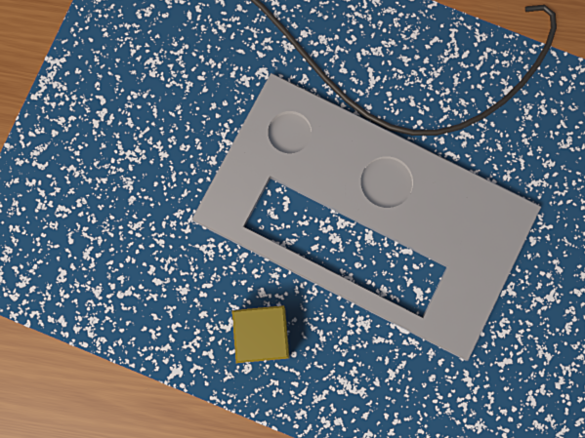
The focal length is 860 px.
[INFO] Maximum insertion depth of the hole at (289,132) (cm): 0.6
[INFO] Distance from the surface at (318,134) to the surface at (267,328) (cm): 13.5
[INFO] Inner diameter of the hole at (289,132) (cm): 2.9
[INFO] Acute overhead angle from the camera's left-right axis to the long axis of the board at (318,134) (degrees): 27
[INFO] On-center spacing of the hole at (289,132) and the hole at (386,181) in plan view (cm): 7.2
